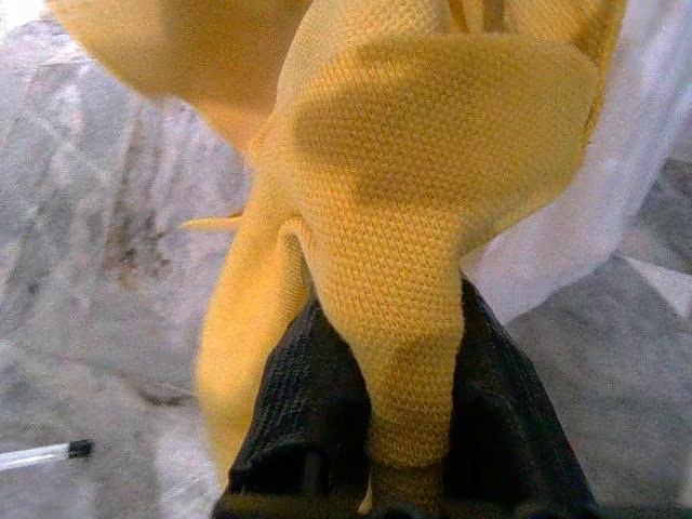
Say which is nearer to the lens: the spot at (8, 325) or the spot at (183, 144). spot at (8, 325)
Please give distance of the spot at (410, 50) from the spot at (85, 163). Measure in centimeters. Just the number. 113.2
how far between the spot at (183, 144) and the spot at (455, 342)
Measure in centimeters. Just the number. 107.9
Which has the lower depth value, the spot at (493, 323) or the spot at (85, 163)? spot at (493, 323)
At what distance from the camera does the spot at (288, 168) appear? Measure in centimeters. Just the number. 7.1
Depth estimate for the spot at (410, 50), please. Measure in centimeters. Just the number. 6.3
Give the depth of the spot at (455, 342) relative to the camera. Measure in centimeters. Just the number. 6.0
Please compute the straight-line distance between the spot at (8, 325) and the spot at (288, 168). Measure in centimeters. Just the number. 99.2
